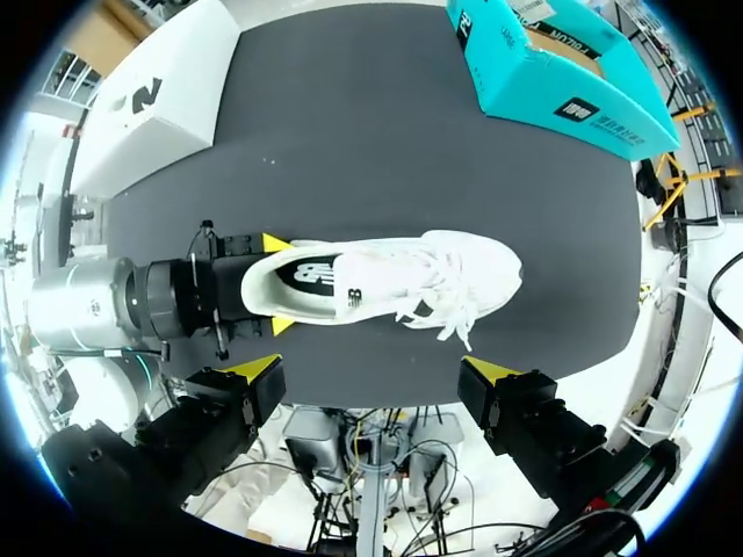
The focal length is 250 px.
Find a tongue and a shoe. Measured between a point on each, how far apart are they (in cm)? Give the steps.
Tongue: at (369, 277), depth ≈ 19.8 cm
Shoe: at (442, 279), depth ≈ 21.2 cm
Difference in the image plane ≈ 6.5 cm
Depth difference = 21.2 - 19.8 = 1.4 cm
Straight-line distance = √(difference in the image plane² + depth difference²) = √(6.5² + 1.4²) = 6.6 cm
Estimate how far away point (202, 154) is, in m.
0.290
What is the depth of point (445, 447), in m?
0.764
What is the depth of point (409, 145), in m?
0.278
